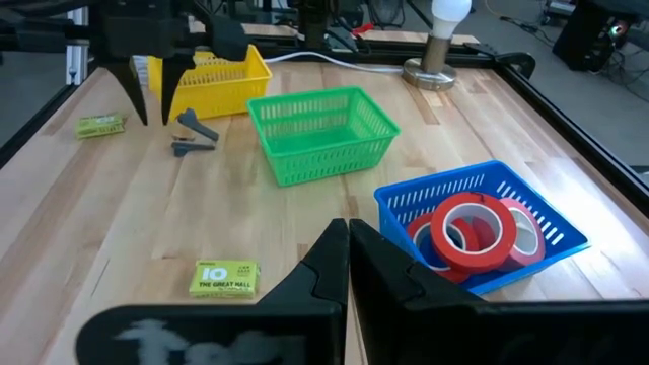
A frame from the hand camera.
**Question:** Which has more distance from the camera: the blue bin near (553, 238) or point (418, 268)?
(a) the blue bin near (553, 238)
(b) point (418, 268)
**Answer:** (a) the blue bin near (553, 238)

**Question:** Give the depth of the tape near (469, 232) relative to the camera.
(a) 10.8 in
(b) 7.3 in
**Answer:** (a) 10.8 in

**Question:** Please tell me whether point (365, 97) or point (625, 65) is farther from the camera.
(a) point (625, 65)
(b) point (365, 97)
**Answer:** (a) point (625, 65)

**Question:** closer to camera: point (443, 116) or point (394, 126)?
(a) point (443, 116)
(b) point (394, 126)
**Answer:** (b) point (394, 126)

